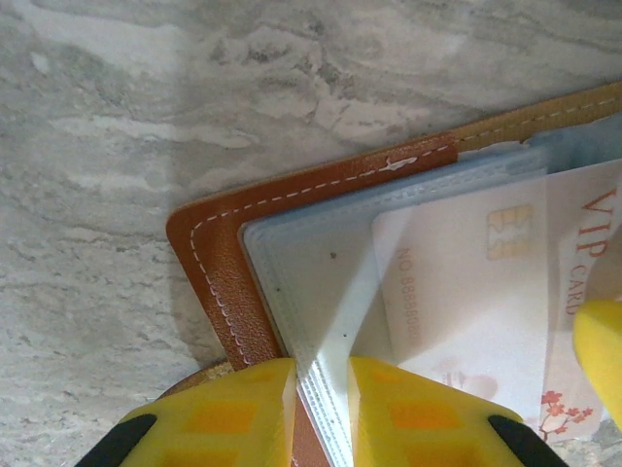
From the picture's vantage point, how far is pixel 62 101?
6.3cm

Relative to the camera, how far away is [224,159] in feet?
0.234

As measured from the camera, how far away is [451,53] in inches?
2.69

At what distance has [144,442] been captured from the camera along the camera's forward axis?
0.056 m

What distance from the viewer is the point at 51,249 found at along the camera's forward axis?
74mm

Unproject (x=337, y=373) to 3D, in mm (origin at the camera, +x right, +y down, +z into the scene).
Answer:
(5, 33, 91)

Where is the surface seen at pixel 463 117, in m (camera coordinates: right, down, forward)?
(0.029, -0.023, 0.074)

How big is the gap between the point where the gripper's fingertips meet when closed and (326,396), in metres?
0.006

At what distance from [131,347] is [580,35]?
113 mm

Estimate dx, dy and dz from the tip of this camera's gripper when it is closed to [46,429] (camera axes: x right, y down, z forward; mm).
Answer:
(-70, 15, 3)

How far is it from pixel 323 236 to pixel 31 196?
54mm

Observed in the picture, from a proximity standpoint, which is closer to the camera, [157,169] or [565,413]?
[157,169]

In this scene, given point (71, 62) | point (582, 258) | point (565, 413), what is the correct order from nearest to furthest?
point (71, 62), point (582, 258), point (565, 413)

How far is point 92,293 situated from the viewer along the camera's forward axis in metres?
0.080

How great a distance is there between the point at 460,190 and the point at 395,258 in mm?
18

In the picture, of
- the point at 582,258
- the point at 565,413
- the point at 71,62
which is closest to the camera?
the point at 71,62

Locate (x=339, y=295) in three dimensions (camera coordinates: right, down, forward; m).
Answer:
(0.005, 0.013, 0.081)

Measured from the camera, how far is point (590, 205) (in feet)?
0.246

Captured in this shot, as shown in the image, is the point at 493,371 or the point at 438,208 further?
the point at 493,371

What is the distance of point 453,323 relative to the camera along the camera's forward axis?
86mm

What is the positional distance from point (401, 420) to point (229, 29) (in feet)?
0.242

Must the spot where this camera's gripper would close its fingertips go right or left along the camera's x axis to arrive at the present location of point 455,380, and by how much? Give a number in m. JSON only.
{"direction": "right", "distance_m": 0.034}

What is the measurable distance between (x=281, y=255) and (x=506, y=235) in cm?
4.6

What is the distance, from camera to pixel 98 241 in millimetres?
75

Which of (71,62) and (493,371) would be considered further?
(493,371)

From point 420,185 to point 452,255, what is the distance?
1.7 cm
